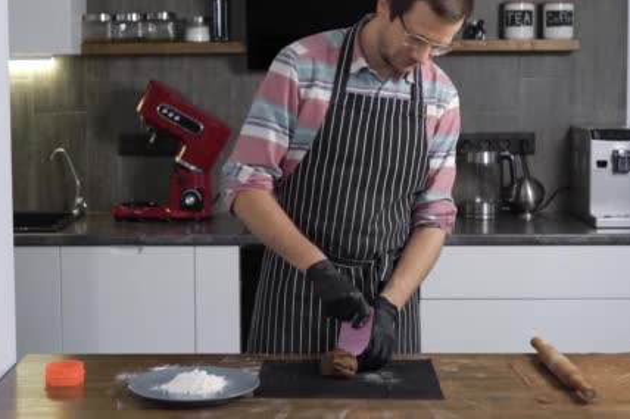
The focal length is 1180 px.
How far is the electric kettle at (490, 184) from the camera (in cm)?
446.5
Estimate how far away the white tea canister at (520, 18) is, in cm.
427.3
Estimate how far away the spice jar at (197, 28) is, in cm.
429.7
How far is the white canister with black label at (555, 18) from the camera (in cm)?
426.6
